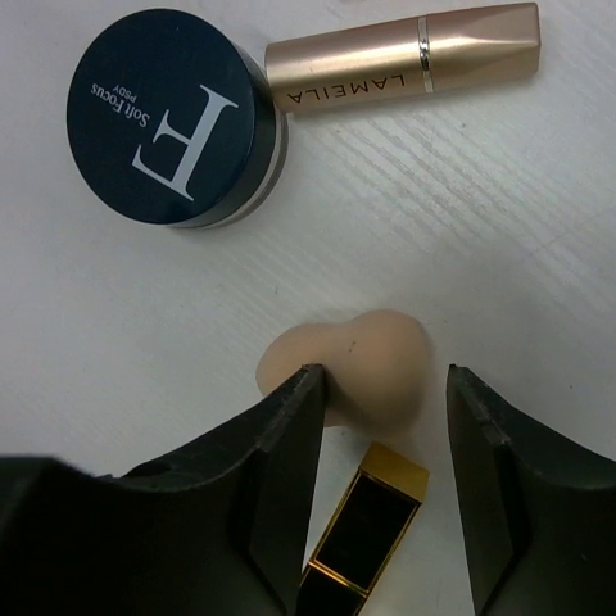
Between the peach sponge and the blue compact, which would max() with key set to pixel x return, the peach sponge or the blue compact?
the peach sponge
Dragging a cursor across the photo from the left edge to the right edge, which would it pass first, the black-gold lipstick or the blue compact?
the blue compact
